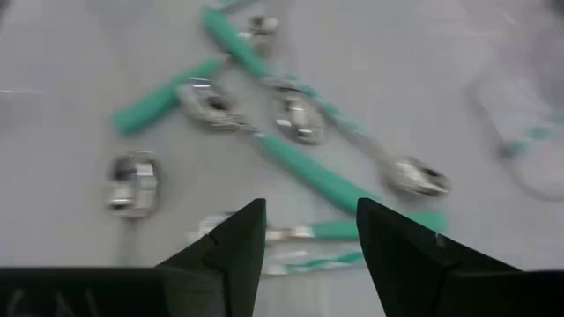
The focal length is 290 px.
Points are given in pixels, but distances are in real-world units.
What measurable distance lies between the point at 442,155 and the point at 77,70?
356 millimetres

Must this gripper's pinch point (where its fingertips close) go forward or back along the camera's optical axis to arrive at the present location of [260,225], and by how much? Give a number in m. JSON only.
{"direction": "back", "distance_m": 0.021}

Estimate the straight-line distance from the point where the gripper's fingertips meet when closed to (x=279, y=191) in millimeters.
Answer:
125

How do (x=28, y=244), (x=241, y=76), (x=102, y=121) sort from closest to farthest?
(x=28, y=244) < (x=102, y=121) < (x=241, y=76)

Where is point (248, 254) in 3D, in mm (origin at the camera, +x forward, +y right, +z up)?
(75, -9, -25)

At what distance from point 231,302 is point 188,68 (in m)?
0.266

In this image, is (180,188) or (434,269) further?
(180,188)

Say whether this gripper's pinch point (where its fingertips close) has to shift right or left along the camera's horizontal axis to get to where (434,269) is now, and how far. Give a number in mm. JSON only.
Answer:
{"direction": "right", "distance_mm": 22}

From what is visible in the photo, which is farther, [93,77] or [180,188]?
[93,77]

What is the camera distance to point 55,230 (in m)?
0.202

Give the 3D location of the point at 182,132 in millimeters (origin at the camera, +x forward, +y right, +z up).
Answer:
(249, -88, 24)

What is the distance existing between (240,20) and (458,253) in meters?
0.328

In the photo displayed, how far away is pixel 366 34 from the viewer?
0.334 m

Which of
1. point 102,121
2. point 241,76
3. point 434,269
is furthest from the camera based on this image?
point 241,76

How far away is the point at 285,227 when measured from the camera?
0.722ft

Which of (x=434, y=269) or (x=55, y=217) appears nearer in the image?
(x=434, y=269)

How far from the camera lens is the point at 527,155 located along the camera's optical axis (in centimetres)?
27.2

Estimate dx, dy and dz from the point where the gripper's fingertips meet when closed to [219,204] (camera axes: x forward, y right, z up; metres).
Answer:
(0.114, -0.060, -0.017)

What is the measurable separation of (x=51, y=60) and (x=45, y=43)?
0.025 meters

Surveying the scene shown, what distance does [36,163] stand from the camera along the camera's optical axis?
0.733ft

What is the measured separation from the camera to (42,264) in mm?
192

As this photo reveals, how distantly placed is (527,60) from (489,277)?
16.59 inches

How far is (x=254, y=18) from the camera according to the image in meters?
0.301

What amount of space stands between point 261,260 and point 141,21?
0.317 meters

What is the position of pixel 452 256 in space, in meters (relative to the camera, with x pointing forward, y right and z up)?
(0.062, 0.037, -0.021)

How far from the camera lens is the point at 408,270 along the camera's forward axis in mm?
70

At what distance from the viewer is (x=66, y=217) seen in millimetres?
207
